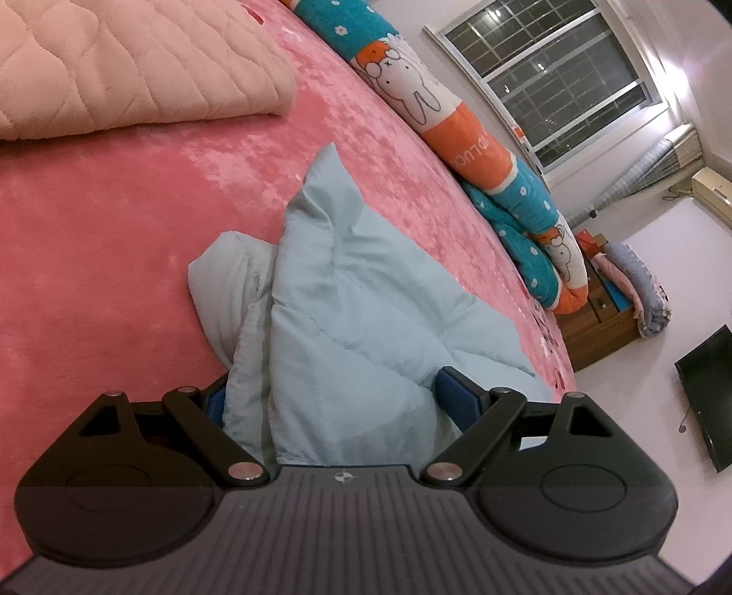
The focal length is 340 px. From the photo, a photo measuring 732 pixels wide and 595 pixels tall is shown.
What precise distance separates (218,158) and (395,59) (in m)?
0.662

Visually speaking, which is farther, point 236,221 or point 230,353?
point 236,221

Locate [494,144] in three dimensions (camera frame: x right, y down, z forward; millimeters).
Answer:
(385, -378, 761)

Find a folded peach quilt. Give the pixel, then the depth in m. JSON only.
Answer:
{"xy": [128, 64], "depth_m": 0.120}

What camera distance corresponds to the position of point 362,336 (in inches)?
5.35

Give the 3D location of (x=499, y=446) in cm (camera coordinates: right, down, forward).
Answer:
(3.8, 3.8, 7.0)

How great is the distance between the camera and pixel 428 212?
18.37 inches

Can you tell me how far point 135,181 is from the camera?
144 millimetres

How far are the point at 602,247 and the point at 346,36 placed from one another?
6.314 feet

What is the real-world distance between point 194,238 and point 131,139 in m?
0.075

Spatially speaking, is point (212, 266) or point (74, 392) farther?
point (212, 266)

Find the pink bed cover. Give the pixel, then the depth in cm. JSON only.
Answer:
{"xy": [115, 252], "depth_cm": 12.1}

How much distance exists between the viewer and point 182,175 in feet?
0.569

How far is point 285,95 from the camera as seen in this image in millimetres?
274

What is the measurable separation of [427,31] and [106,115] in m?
2.256

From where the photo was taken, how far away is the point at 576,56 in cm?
150.1

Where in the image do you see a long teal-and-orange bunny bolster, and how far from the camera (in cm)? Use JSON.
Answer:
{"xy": [458, 124], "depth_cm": 71.4}

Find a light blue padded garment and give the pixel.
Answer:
(357, 302)

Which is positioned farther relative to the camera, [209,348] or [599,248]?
[599,248]

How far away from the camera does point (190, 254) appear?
0.154 metres

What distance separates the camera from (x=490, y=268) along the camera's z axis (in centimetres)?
58.0

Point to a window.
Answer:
[549,78]
